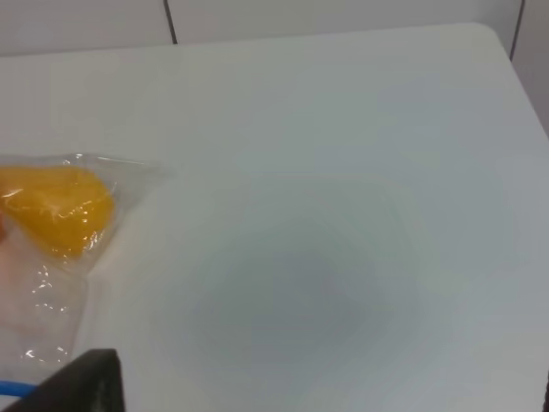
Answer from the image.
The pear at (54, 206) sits 16 inches from the gripper's fingertips.
